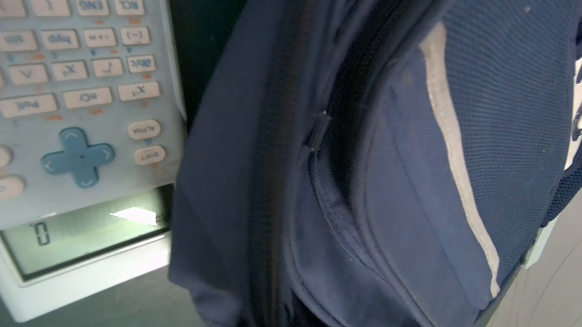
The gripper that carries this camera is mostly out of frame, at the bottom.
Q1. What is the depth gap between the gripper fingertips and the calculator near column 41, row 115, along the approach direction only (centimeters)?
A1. Estimated 2.3 cm.

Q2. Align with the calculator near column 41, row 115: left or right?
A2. From what I can see, left.

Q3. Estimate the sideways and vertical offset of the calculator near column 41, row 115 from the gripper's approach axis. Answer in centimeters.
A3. Shift 7.7 cm to the left and 6.1 cm up.

